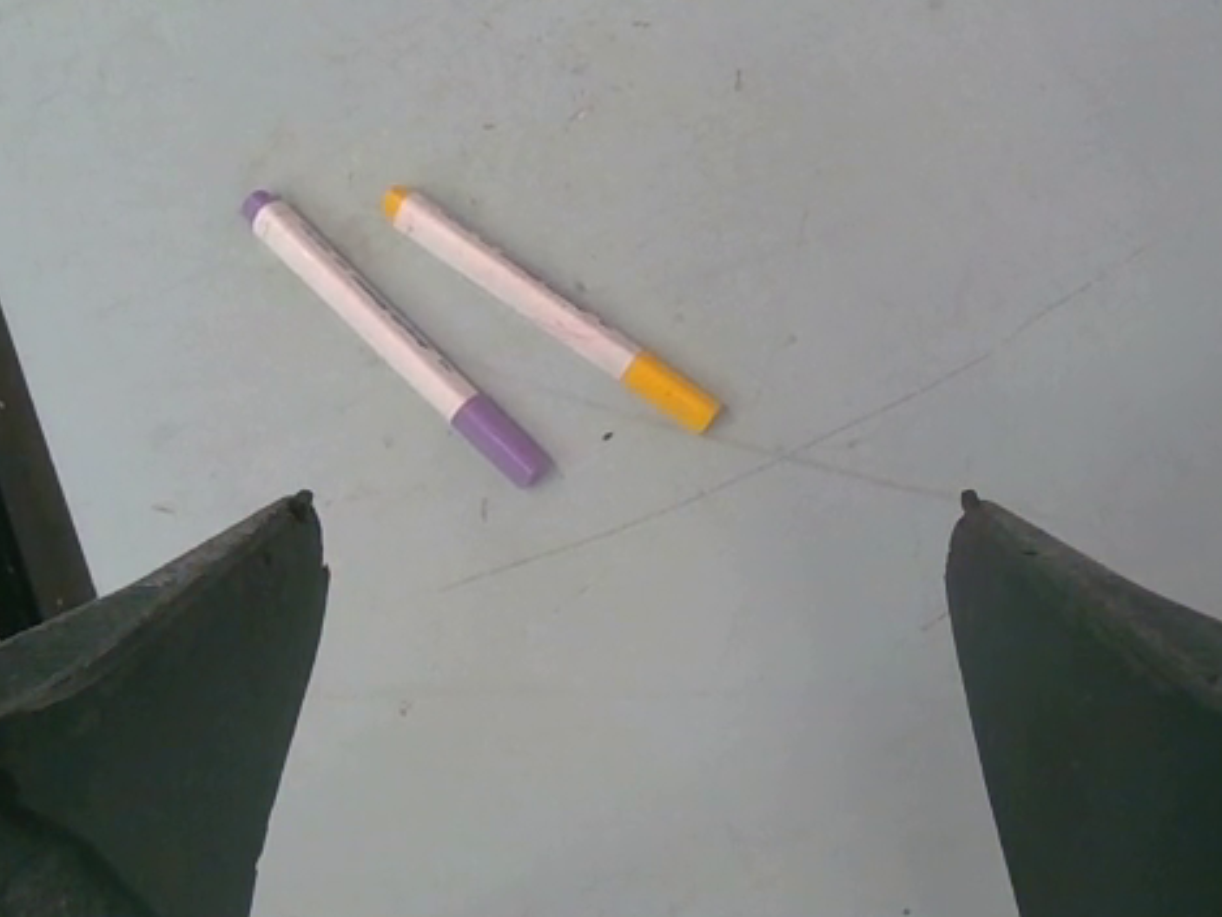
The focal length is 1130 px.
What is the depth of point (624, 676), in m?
0.34
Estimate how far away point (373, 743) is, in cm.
33.0
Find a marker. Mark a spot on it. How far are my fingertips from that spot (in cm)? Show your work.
Where the fingertips would meet: pixel (632, 521), depth ≈ 14.9 cm
Marker: pixel (287, 235), depth ≈ 34.1 cm
Forward = object depth - fingertip depth = 34.1 - 14.9 = 19.2 cm
Right of the fingertips ≈ -10.7 cm
Down from the fingertips ≈ -6.5 cm
Distance = √(forward² + right² + down²) = √(19.2² + (-10.7)² + (-6.5)²) = 22.9 cm
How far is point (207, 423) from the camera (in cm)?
33.9
